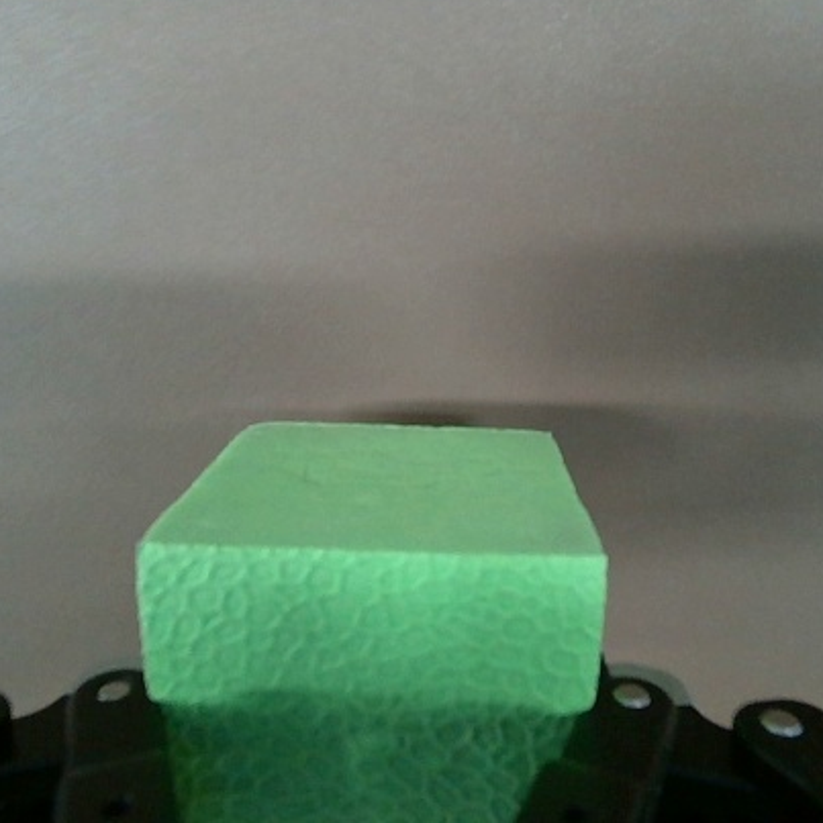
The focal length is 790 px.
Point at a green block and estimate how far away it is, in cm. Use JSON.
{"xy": [384, 566], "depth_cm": 10.3}
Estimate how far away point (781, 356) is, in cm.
19.9
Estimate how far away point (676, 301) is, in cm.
19.4
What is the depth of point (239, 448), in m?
0.151
